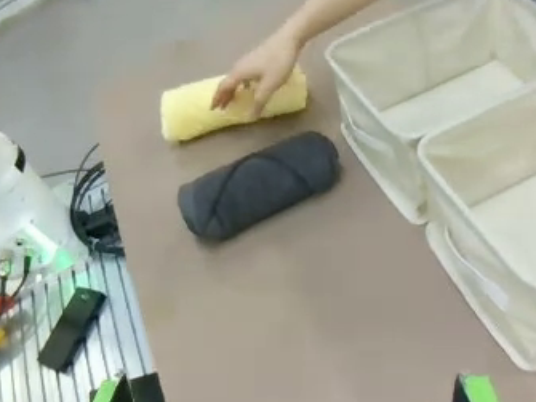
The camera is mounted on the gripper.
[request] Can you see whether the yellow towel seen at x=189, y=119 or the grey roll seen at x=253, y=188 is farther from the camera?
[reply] yellow towel
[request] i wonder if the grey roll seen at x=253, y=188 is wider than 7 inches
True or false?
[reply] false
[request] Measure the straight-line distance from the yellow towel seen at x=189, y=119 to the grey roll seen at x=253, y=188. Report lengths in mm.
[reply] 211
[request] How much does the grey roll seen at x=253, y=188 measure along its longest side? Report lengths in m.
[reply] 0.208
